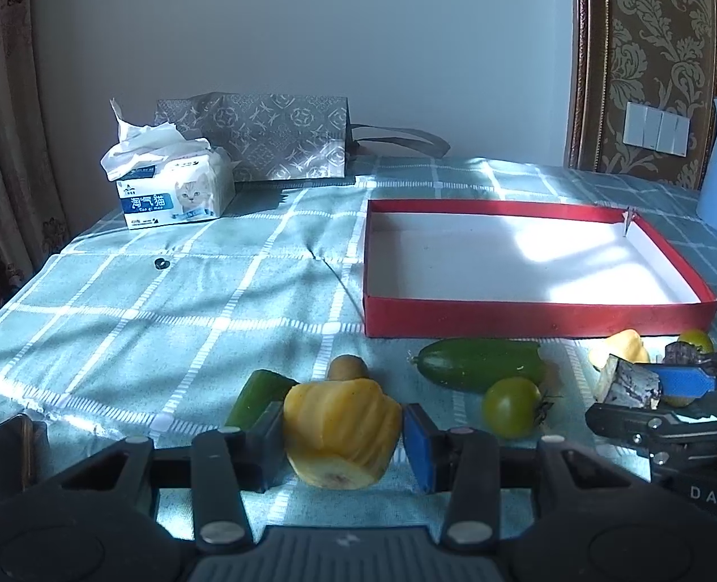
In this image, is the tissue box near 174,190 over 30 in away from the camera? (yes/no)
no
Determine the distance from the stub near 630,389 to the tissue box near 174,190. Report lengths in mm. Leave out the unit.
480
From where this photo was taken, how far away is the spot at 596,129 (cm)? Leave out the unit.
68.5
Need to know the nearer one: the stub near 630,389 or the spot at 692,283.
stub near 630,389
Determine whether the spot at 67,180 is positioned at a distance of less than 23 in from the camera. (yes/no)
no
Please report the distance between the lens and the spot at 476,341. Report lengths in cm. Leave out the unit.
24.8
